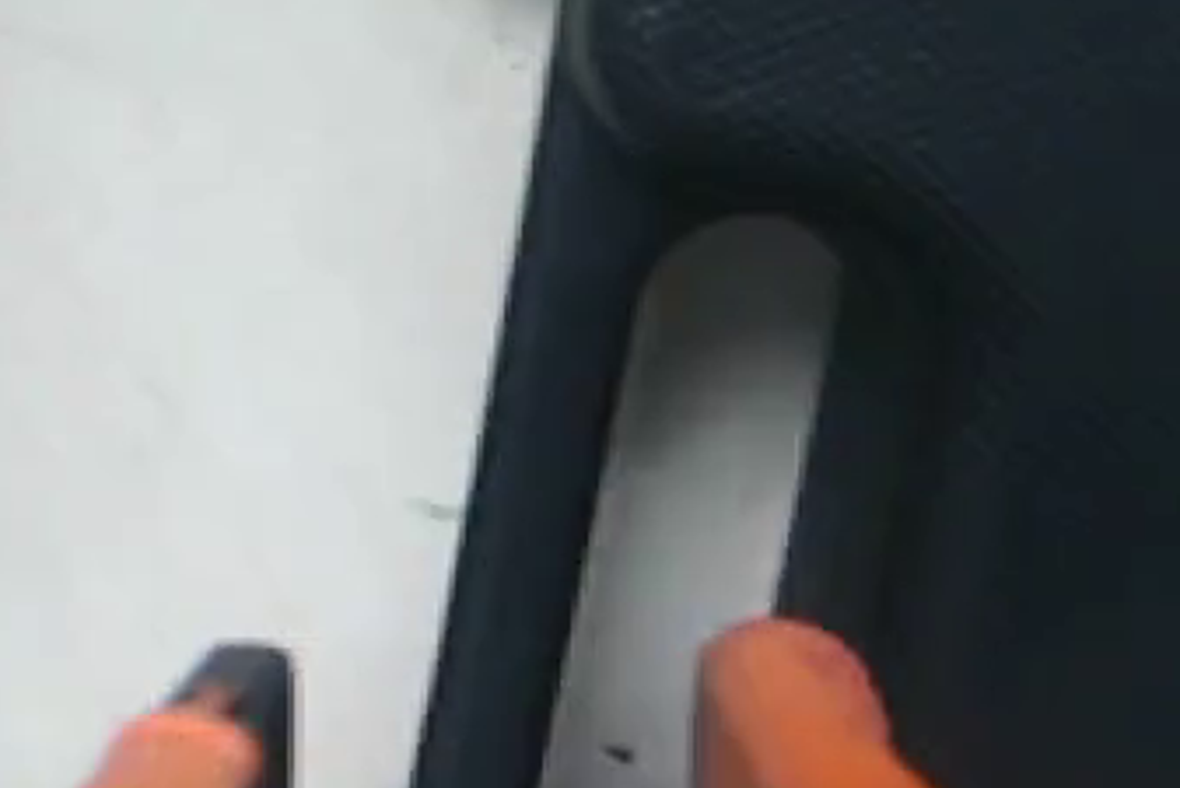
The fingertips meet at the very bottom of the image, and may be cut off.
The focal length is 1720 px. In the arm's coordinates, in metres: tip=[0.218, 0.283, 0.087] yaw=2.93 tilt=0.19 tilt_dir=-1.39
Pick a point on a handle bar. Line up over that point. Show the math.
Handle bar: pixel (505, 450)
Spot straight below the gripper: (531, 554)
Gap right in the image ≈ -0.003 m
Gap up in the image ≈ 0.010 m
Image right, in the arm's axes = (cos(yaw), sin(yaw)) = (cos(2.93), sin(2.93)) = (-0.978, 0.210)
Image up, in the arm's axes = (-sin(yaw), cos(yaw)) = (-0.210, -0.978)
Move = gap right × image right + gap up × image up = -0.003 × (-0.978, 0.210) + 0.010 × (-0.210, -0.978) = (0.001, -0.010) m
Target = tip + move = (0.218, 0.283) + (0.001, -0.010) = (0.219, 0.273) m
Length of the move = √(0.001² + (-0.010)²) = 0.010 m
Lined up to begin with (within 0.02 m)? 0.010 < 0.02, so yes
